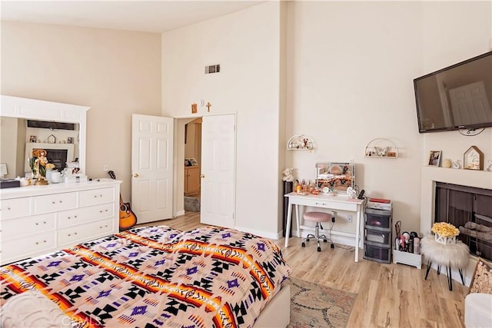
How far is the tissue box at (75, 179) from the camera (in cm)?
397.9
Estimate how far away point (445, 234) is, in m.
2.801
